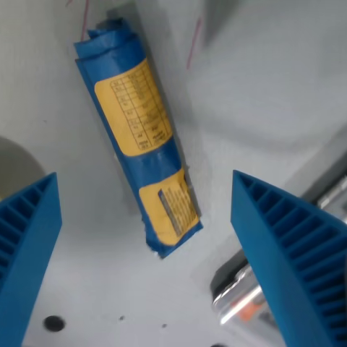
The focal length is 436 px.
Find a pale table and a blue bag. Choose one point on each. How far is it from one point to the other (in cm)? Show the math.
Pale table: at (1, 80), depth ≈ 26.8 cm
Blue bag: at (137, 137), depth ≈ 25.5 cm
Difference in the image plane ≈ 9.0 cm
Depth difference = 26.8 − 25.5 = 1.3 cm
Total distance = √(difference in the image plane² + depth difference²) = √(9.0² + 1.3²) = 9.1 cm
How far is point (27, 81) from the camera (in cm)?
26.9
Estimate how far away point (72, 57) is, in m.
0.26
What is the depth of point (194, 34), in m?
0.26
